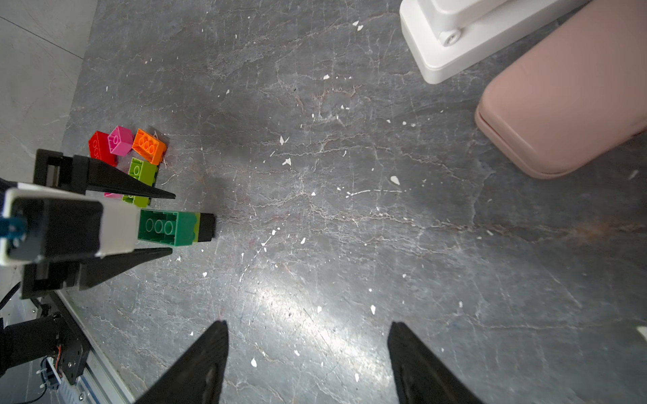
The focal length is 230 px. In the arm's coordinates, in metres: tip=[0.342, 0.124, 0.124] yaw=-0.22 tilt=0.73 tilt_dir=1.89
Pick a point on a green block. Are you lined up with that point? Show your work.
Green block: pixel (167, 228)
Spot straight below the gripper: (368, 282)
Gap right in the picture ~ -0.192 m
Gap up in the picture ~ 0.044 m
Picture right, in the arm's axes = (cos(yaw), sin(yaw)) = (cos(-0.22), sin(-0.22)) = (0.976, -0.218)
Picture up, in the arm's axes = (-sin(yaw), cos(yaw)) = (0.218, 0.976)
Move = gap right * picture right + gap up * picture up = -0.192 * (0.976, -0.218) + 0.044 * (0.218, 0.976) = (-0.178, 0.085) m
New position = tip + move = (0.342, 0.124) + (-0.178, 0.085) = (0.164, 0.209) m
Distance to move = sqrt((-0.178)**2 + 0.085**2) = 0.197 m
Lined up (within 0.02 m)? 0.197 >= 0.02, so no
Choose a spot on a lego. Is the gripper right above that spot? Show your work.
Lego: pixel (120, 138)
Spot straight below the gripper: (368, 282)
Gap right in the picture ~ -0.375 m
Gap up in the picture ~ 0.178 m
Picture right, in the arm's axes = (cos(yaw), sin(yaw)) = (cos(-0.22), sin(-0.22)) = (0.976, -0.218)
Picture up, in the arm's axes = (-sin(yaw), cos(yaw)) = (0.218, 0.976)
Move = gap right * picture right + gap up * picture up = -0.375 * (0.976, -0.218) + 0.178 * (0.218, 0.976) = (-0.327, 0.255) m
New position = tip + move = (0.342, 0.124) + (-0.327, 0.255) = (0.015, 0.379) m
Distance to move = sqrt((-0.327)**2 + 0.255**2) = 0.415 m
Lined up (within 0.02 m)? 0.415 >= 0.02, so no
